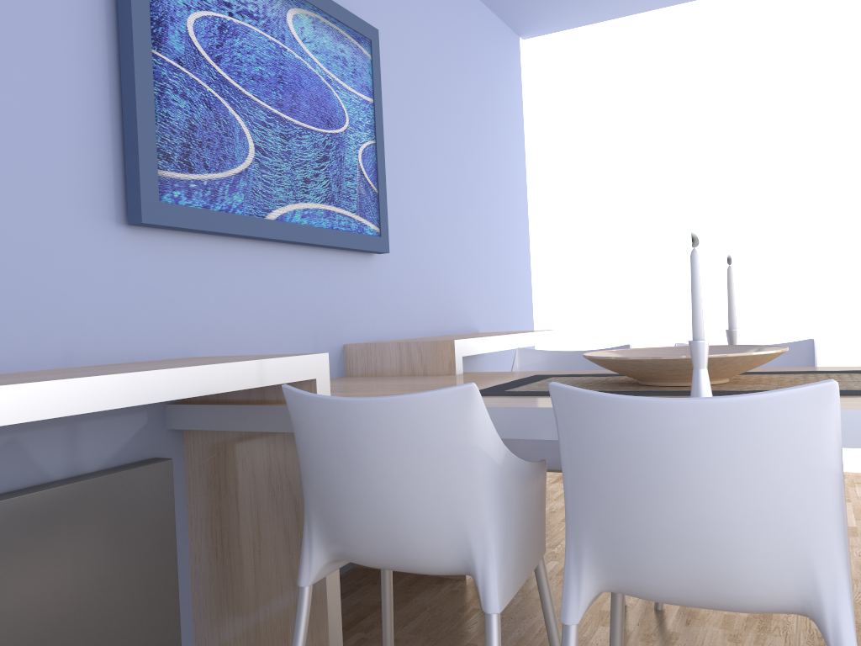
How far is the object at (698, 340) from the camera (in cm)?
152.3
